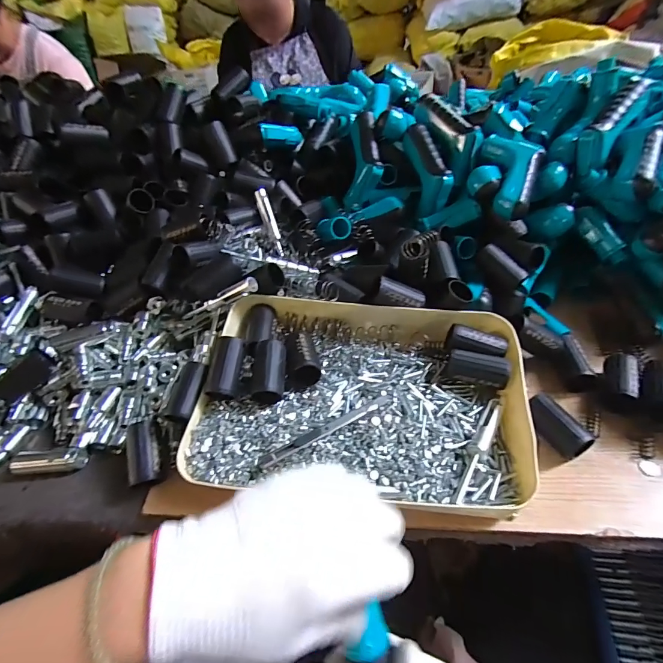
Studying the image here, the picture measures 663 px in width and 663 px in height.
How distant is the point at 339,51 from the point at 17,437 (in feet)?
4.829

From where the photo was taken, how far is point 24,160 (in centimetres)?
56.7

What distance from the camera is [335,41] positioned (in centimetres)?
131.3

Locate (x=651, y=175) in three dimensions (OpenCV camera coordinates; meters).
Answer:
(0.370, -0.181, 0.432)

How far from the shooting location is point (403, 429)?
368 millimetres

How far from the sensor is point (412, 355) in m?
0.451

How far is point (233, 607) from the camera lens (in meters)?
0.184

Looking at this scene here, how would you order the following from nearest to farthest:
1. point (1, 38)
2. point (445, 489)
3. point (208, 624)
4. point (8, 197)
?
point (208, 624) < point (445, 489) < point (8, 197) < point (1, 38)

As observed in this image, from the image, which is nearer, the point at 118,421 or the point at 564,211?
the point at 118,421

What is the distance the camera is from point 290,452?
0.343 metres

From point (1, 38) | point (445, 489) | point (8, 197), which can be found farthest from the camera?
point (1, 38)

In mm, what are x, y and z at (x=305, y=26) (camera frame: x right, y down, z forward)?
(-91, -1058, 1295)

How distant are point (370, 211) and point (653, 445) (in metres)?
0.428

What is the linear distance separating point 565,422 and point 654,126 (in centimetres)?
39.3

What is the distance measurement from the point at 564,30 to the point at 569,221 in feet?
4.768

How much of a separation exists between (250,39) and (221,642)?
1.679 metres

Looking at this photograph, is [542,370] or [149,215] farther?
[149,215]

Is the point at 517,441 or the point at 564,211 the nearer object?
the point at 517,441

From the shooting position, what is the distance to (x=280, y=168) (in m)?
0.626

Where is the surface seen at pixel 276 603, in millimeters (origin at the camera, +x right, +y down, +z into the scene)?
(-27, 133, 183)

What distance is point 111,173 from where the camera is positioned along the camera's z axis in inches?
21.57

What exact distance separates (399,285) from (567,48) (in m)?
1.340

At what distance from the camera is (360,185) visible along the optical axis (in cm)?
55.5
